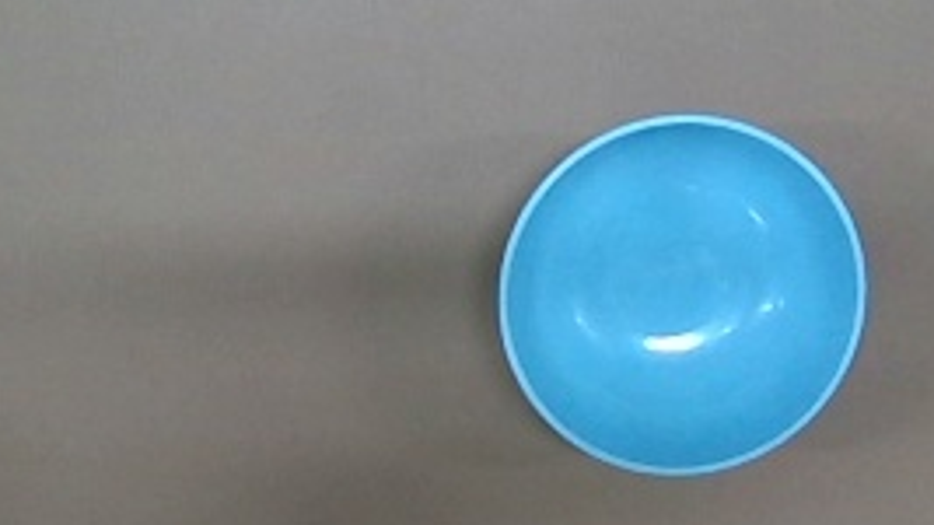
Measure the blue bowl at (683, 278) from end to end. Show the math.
True size ~ 13.4 cm
Endpoints: (501, 295), (862, 295)
Size in the image = 862 - 501 = 361 px
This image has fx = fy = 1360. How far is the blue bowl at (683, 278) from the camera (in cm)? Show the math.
Depth = focal length * true size / size in the image = 1360 * 13.4 / 361 = 50.5 cm
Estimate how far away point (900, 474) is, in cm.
56.9
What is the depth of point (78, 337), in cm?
53.9
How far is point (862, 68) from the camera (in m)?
0.525
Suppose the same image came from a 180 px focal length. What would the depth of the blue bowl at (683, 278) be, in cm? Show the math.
Depth = focal length * true size / size in the image = 180 * 13.4 / 361 = 6.7 cm
